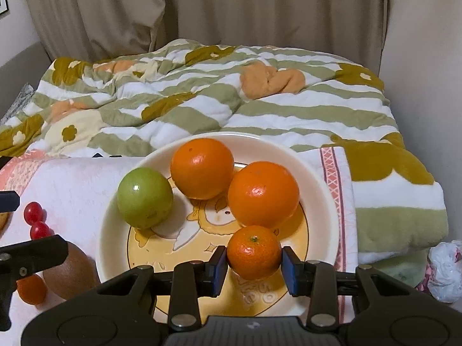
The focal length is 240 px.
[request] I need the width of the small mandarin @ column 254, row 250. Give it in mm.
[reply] 31 mm
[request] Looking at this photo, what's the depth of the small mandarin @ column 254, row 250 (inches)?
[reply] 5.1 in
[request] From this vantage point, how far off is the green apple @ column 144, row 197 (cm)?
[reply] 17.3 cm
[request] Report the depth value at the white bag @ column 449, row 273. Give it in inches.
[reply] 15.6 in
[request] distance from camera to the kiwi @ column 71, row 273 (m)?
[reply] 0.148 m
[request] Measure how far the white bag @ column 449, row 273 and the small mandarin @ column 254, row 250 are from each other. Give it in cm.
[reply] 56.2 cm
